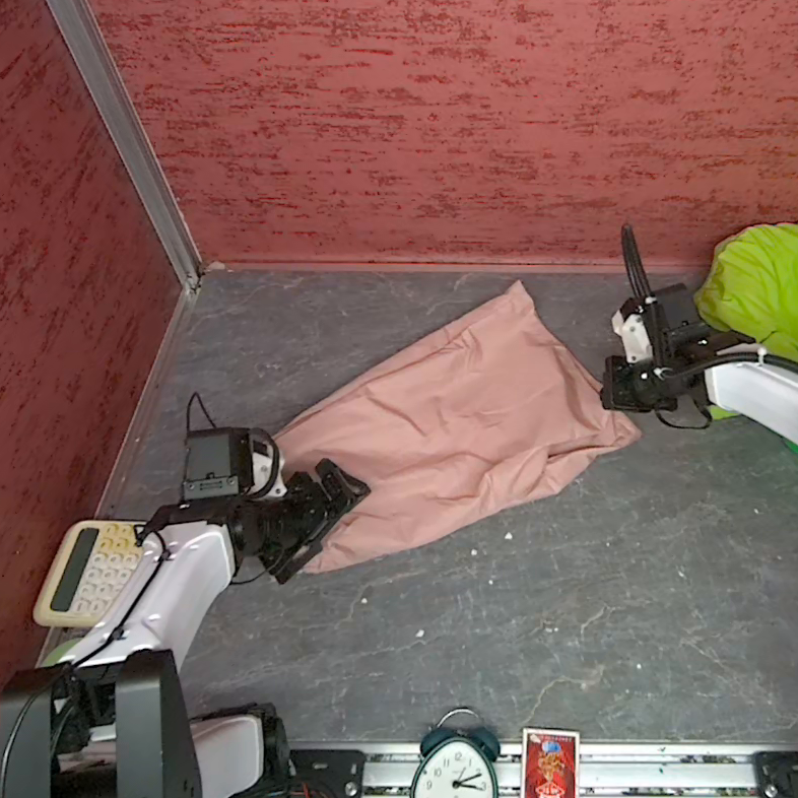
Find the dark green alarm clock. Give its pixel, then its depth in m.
(456, 778), 0.726 m
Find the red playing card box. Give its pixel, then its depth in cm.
(549, 790), 74.1 cm
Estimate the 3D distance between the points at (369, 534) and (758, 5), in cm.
81.1
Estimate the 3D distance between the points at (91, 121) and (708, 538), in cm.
98.6
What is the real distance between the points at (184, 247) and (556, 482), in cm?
73.1
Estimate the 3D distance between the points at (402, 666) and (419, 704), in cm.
4.5
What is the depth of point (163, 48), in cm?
96.9
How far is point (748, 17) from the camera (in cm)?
92.3
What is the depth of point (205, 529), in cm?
60.4
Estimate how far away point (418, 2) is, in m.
0.909
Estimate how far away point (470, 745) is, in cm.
74.5
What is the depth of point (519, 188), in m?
1.130
